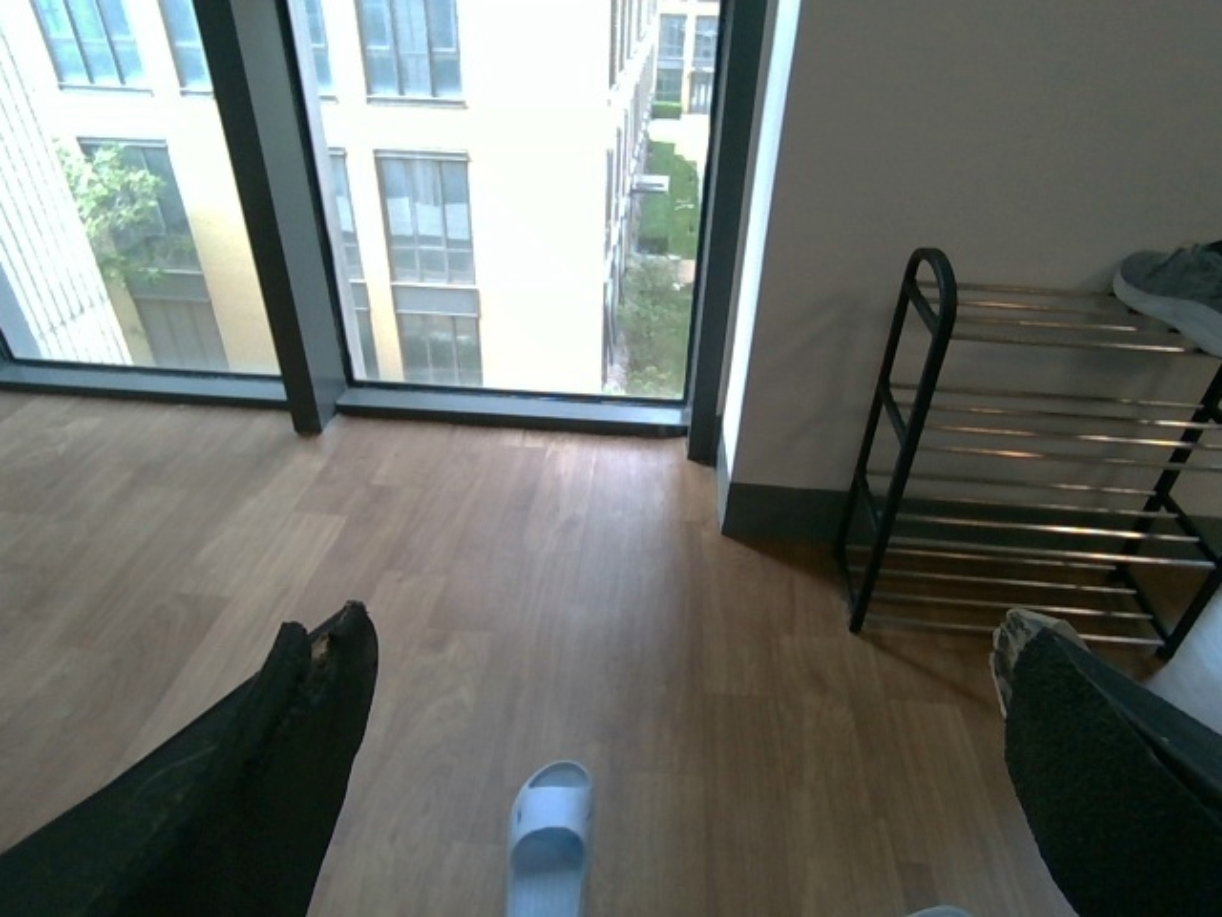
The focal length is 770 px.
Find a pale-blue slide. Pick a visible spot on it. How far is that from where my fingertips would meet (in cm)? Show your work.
Where the fingertips would meet: pixel (676, 630), depth ≈ 10.2 cm
Pale-blue slide: pixel (548, 841), depth ≈ 70.5 cm
Ahead = object depth - fingertip depth = 70.5 - 10.2 = 60.3 cm
Right of the fingertips ≈ -6.5 cm
Down from the fingertips ≈ 32.4 cm
Straight-line distance = sqrt(ahead^2 + right^2 + down^2) = sqrt(60.3^2 + (-6.5)^2 + 32.4^2) = 68.8 cm
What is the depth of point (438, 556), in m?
1.173
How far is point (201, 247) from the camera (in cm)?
157.1
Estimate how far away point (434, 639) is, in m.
1.025
